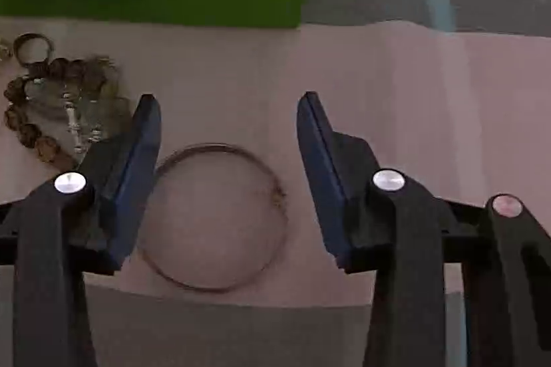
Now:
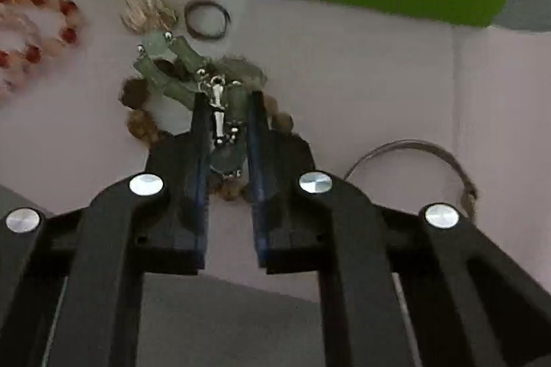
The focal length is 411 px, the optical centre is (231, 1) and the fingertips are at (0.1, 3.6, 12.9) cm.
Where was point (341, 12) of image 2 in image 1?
[151, 31]
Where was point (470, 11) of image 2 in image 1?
[269, 15]
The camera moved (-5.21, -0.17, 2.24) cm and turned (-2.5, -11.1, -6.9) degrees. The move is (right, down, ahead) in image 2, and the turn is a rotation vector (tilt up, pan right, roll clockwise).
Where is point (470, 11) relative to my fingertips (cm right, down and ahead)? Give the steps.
Match in image 1: (269, 15)
Lens distortion: too large to triangulate
Depth ≈ 16.2 cm
Right of the camera ≈ 10.7 cm
Down from the camera ≈ 0.5 cm
Offset = (right, down, depth) − fingertips = (10.7, 0.5, 16.2) − (0.1, 3.6, 12.9) = (10.6, -3.1, 3.3) cm
Is that point where the fingertips would close? no
